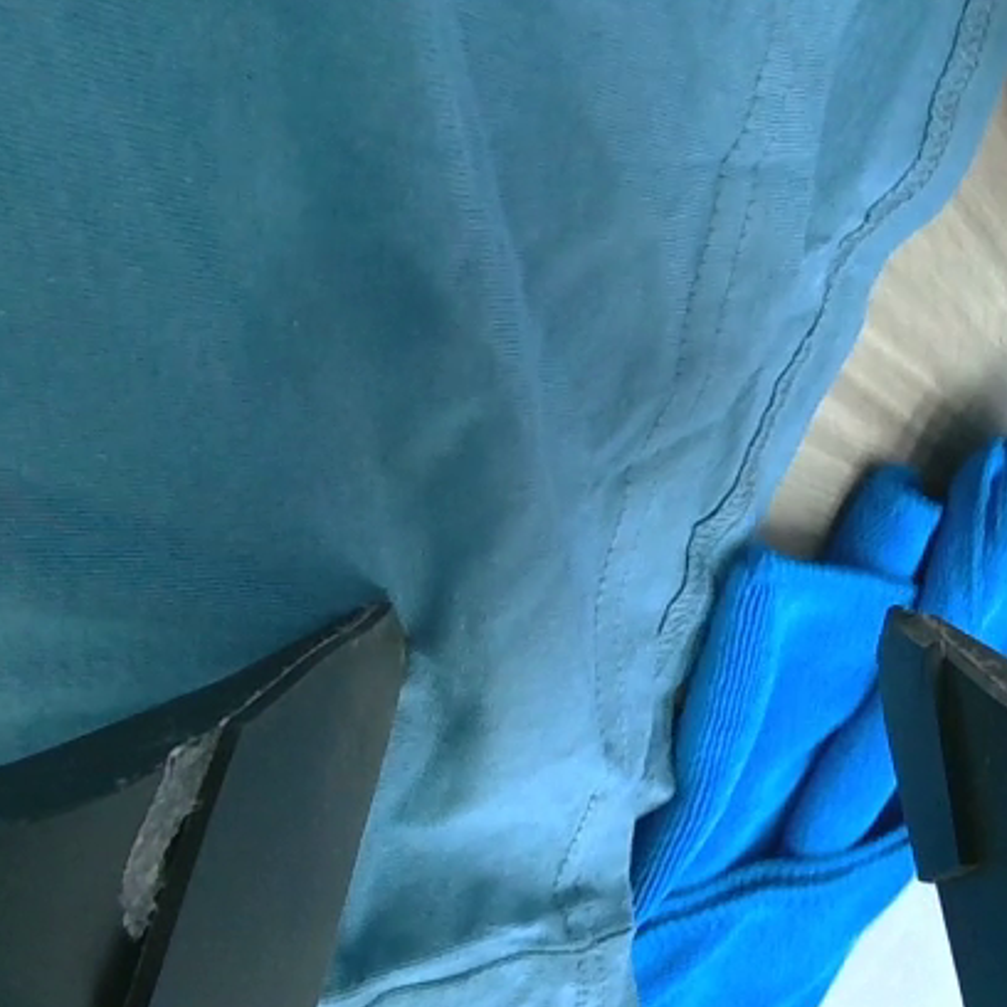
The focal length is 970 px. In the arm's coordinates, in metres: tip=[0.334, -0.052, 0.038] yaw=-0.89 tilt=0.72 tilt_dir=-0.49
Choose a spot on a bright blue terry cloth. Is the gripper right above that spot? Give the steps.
Bright blue terry cloth: at (776, 850)
Where the gripper would land: (566, 574)
Gap right in the picture: about 0.060 m
Gap up in the picture: about -0.125 m
Picture right, in the arm's axes = (cos(yaw), sin(yaw)) = (cos(-0.89), sin(-0.89)) = (0.629, -0.777)
Picture up, in the arm's axes = (-sin(yaw), cos(yaw)) = (0.777, 0.629)
Move = gap right * picture right + gap up * picture up = 0.060 * (0.629, -0.777) + (-0.125) * (0.777, 0.629) = (-0.059, -0.125) m
Target = tip + move = (0.334, -0.052) + (-0.059, -0.125) = (0.275, -0.177) m
Length of the move = sqrt((-0.059)^2 + (-0.125)^2) = 0.138 m
Lined up (within 0.02 m)? 0.138 >= 0.02, so no
